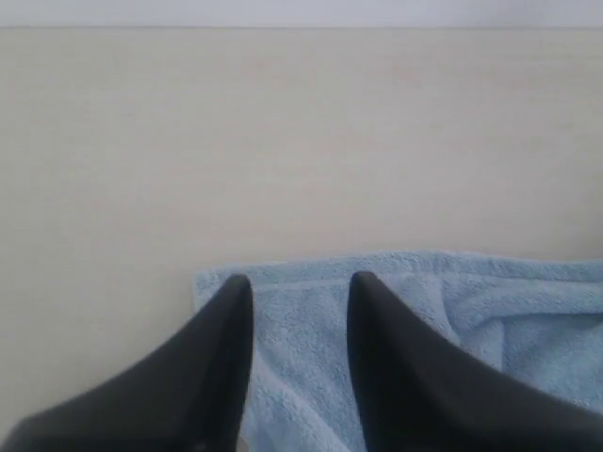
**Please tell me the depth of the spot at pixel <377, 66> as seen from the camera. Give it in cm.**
About 55.5 cm

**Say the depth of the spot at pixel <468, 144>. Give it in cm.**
About 47.4 cm

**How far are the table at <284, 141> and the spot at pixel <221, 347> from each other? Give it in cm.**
About 41.9 cm

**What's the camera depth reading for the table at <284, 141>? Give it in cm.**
About 48.8 cm

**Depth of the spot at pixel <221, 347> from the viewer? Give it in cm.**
About 7.9 cm

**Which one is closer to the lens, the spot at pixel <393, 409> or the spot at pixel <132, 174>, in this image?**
The spot at pixel <393, 409>

